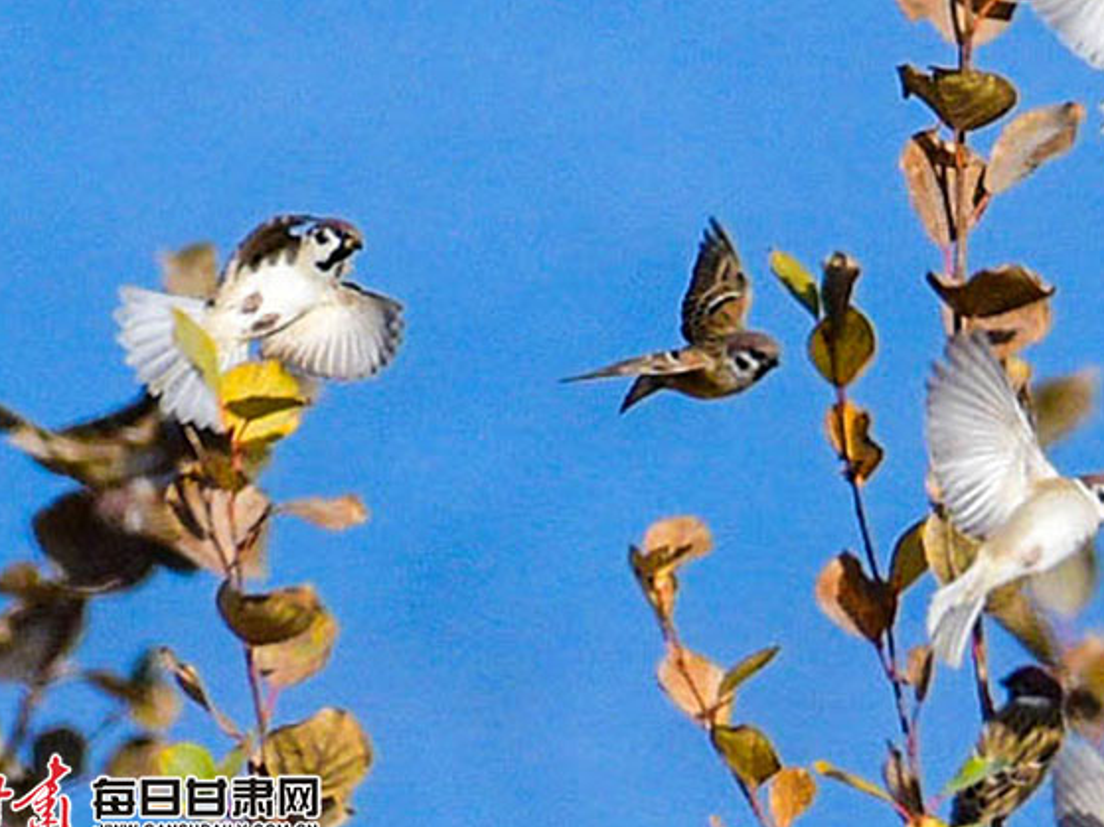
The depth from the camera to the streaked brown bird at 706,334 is 213 cm.
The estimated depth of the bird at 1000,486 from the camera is 198 cm.
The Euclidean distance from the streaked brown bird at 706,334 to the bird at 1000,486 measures 21 cm.
